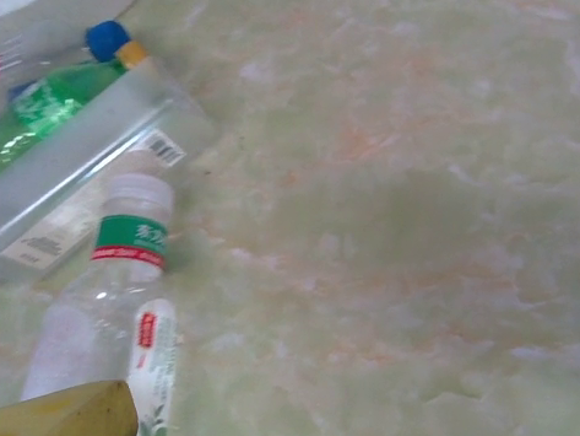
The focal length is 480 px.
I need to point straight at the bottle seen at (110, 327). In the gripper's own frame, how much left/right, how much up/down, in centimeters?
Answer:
Left 13.3cm and down 8.9cm.
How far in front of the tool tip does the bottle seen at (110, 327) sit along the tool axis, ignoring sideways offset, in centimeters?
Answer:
Around 13.4cm.
